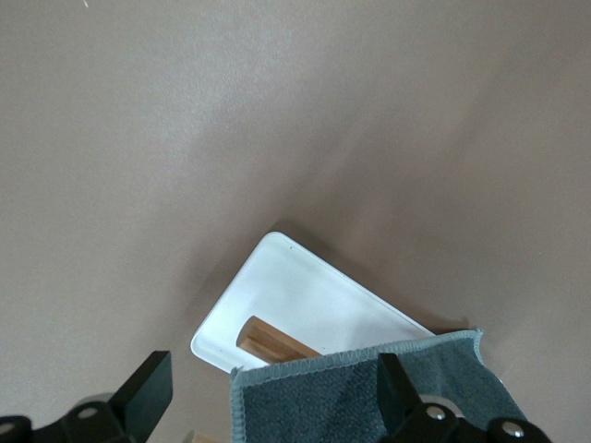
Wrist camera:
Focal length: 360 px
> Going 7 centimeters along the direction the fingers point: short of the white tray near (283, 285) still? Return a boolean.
True
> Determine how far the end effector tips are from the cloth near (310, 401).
About 25 millimeters.
